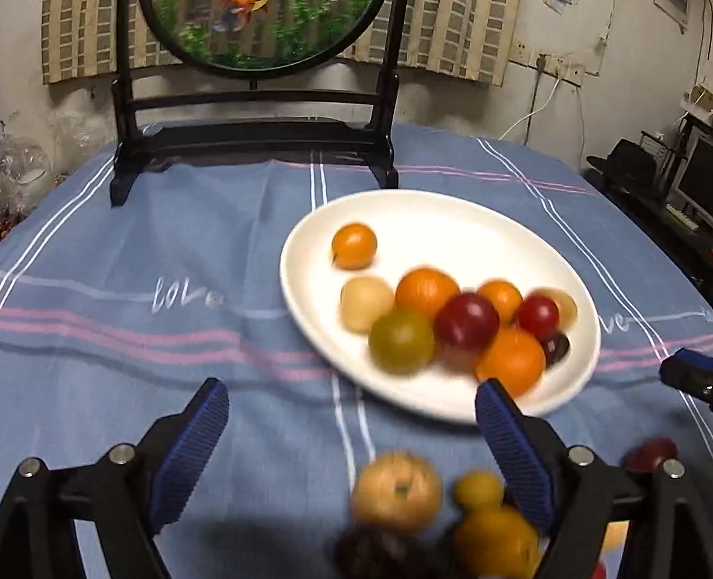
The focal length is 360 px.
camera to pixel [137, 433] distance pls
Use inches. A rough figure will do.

Roughly 7 inches.

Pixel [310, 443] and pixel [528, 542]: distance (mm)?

My estimate is 124 millimetres.

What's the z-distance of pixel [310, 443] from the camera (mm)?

183 millimetres or so.

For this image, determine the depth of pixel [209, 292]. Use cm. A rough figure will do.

Depth: 25 centimetres.

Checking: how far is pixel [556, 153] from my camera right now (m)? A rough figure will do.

1.15 metres or so.

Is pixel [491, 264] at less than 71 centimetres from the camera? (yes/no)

yes

